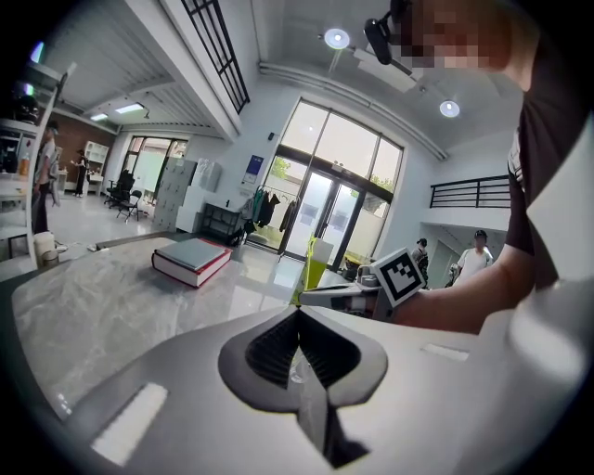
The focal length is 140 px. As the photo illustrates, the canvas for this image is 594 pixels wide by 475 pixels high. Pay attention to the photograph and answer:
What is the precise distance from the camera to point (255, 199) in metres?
2.95

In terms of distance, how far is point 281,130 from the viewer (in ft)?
9.65

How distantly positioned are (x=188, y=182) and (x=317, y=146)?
3281mm

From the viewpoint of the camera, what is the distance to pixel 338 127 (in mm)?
3294

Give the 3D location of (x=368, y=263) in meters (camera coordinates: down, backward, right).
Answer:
(0.662, -3.266, 1.799)

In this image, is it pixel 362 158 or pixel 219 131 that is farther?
pixel 362 158

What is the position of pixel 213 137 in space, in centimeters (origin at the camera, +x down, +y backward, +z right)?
(-252.6, -282.6, -209.5)

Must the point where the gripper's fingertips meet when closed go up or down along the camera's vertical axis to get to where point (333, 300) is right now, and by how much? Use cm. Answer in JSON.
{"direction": "down", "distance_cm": 4.4}

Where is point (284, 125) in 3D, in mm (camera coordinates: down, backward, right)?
(-2751, -2928, -292)

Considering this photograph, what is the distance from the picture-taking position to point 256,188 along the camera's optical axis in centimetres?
308.3

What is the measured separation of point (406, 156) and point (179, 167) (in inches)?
239.49

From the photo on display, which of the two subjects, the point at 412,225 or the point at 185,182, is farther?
the point at 412,225

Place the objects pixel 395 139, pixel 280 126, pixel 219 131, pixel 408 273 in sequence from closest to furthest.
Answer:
pixel 408 273, pixel 219 131, pixel 280 126, pixel 395 139

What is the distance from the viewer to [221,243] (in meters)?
2.81

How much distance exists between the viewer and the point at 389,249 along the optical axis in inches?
136.80

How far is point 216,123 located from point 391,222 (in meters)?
4.72

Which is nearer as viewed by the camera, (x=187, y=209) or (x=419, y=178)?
(x=187, y=209)

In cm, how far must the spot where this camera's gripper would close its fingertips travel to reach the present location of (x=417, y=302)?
17.9

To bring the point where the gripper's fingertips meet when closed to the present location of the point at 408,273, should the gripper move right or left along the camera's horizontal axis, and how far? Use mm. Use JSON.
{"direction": "right", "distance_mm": 150}

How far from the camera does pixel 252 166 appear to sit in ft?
9.87

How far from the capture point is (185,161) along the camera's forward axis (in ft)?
8.13

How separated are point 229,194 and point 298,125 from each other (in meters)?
2.59

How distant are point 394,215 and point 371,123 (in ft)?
9.08

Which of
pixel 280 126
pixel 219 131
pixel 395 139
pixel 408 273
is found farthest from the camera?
pixel 395 139

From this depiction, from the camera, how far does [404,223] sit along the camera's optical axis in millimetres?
3411

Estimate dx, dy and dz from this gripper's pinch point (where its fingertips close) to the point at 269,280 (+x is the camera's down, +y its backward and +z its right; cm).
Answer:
(12.7, -44.3, -11.7)

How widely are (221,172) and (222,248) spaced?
328.6 centimetres
